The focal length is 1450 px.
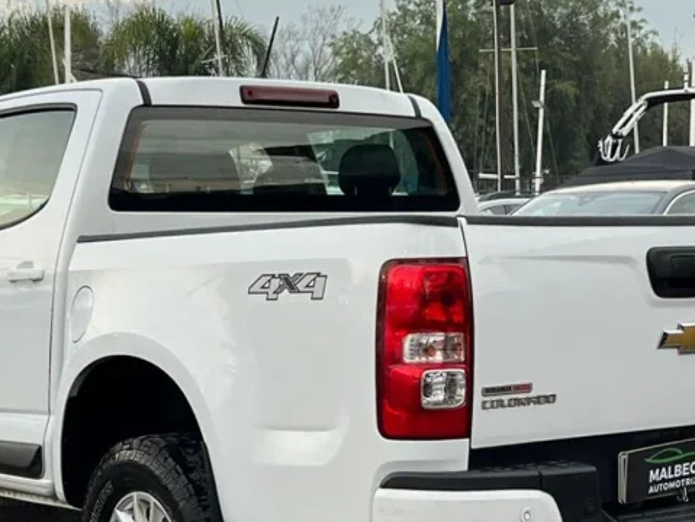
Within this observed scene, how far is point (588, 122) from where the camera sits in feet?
226

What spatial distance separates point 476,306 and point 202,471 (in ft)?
3.57

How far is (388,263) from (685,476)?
1.18 meters

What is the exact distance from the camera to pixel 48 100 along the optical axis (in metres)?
5.32

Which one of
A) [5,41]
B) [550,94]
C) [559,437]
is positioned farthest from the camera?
[550,94]

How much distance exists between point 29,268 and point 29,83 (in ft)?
115

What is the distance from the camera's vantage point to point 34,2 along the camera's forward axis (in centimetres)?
4079

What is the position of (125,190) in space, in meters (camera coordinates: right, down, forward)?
(-0.77, -0.24, 5.04)

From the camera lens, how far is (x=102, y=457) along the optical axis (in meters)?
4.84

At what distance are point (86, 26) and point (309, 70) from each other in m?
30.9

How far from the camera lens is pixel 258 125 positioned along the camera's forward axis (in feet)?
17.9

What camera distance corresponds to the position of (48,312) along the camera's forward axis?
4.87 metres

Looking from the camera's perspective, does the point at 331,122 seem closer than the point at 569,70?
Yes

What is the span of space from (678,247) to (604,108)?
219 feet

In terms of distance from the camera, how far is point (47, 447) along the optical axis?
4.90m

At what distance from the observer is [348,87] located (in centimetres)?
581

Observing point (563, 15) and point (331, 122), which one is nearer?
point (331, 122)

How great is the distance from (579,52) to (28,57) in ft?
119

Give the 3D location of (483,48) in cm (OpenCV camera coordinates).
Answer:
(596, -928, 6416)

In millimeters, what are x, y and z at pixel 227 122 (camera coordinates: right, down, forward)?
(-444, -510, 5391)

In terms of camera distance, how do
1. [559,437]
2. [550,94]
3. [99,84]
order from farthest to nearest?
[550,94]
[99,84]
[559,437]

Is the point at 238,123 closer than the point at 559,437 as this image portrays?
No

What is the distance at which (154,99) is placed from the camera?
17.0 ft
